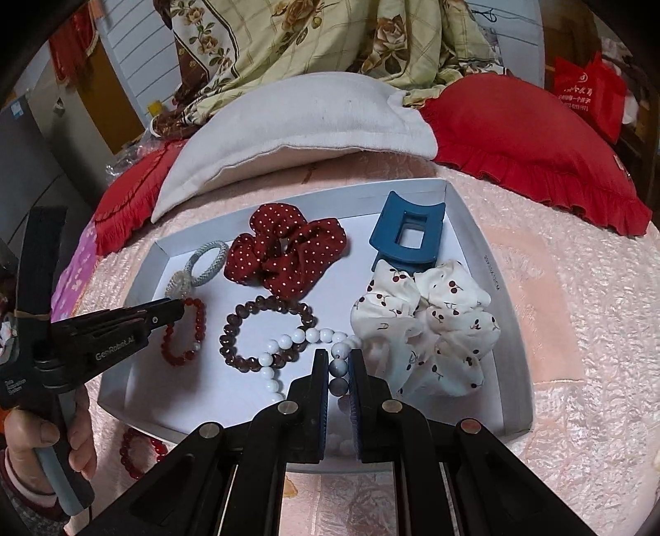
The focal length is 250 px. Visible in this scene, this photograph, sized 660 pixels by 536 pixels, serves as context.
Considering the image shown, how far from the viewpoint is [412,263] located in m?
0.166

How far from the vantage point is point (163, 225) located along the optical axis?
1.117ft

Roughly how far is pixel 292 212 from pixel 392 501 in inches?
8.79

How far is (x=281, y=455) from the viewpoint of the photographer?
0.060 m

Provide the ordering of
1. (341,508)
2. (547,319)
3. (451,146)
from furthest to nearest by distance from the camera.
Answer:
(451,146) > (547,319) > (341,508)

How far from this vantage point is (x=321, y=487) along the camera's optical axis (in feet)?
0.394

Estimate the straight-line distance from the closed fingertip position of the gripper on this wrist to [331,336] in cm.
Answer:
3.8

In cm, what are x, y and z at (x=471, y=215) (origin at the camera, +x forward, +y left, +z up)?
(16.4, -10.4, 5.8)

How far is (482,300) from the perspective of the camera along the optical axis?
0.425 feet

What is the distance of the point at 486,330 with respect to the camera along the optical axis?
4.85 inches

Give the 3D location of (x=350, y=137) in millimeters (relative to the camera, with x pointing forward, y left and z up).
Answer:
(218, -18, 154)

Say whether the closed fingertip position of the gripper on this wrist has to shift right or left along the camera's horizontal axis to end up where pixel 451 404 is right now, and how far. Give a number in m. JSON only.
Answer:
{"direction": "right", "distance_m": 0.070}

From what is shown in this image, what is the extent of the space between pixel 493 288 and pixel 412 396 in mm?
86

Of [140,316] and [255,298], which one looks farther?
[255,298]

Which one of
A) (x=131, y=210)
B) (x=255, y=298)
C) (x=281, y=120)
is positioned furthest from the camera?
(x=131, y=210)

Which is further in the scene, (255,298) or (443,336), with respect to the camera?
(255,298)

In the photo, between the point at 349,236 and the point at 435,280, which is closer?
the point at 435,280

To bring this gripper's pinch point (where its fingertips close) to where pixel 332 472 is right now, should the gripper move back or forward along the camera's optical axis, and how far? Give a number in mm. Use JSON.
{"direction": "back", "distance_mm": 27}

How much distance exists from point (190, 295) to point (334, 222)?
0.521ft

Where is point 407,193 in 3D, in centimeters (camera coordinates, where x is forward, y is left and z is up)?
(20.8, -6.7, 8.9)

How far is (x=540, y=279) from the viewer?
0.156 meters

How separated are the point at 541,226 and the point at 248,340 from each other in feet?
0.951

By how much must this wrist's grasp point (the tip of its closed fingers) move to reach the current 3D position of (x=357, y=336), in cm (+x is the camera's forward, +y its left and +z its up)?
(0.9, -1.3, 1.2)

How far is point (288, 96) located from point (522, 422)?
0.374 meters

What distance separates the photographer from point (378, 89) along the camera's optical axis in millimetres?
279

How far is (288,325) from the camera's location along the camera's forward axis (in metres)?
0.185

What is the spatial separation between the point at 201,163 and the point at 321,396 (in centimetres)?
33.6
